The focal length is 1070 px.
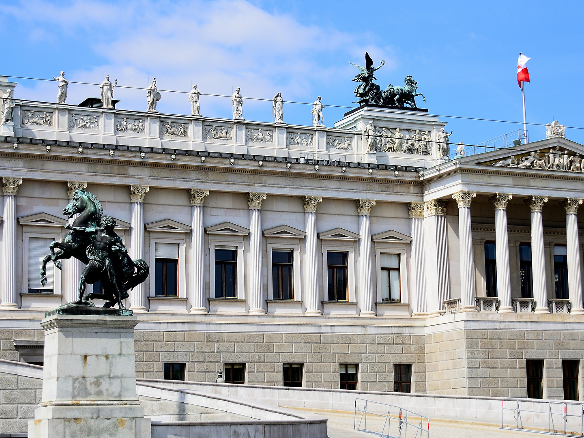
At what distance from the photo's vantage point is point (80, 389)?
74.4ft

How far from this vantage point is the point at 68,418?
877 inches

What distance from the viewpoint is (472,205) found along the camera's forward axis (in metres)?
50.8

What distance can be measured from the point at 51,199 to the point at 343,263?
13645 millimetres

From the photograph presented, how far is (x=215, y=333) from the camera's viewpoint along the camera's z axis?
1786 inches

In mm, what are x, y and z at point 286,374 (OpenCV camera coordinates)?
(-240, 6792, 46750)

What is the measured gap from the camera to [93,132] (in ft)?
149

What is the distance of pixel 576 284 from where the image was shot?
162 ft

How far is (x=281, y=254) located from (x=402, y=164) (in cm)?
771

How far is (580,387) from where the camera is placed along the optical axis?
48065mm

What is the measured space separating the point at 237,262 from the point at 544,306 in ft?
46.0

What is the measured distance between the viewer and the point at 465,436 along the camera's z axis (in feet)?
109

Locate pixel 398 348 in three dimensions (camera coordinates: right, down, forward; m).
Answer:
(4.83, 5.92, 48.67)

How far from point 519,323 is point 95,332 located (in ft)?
92.6

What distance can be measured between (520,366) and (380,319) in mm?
6531

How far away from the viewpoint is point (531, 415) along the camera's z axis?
121 ft

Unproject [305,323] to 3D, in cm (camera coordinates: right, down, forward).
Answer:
(60, 462, 4710)

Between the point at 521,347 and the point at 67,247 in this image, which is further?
the point at 521,347

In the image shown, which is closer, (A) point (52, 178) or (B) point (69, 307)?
(B) point (69, 307)

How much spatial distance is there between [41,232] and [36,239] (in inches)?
14.2
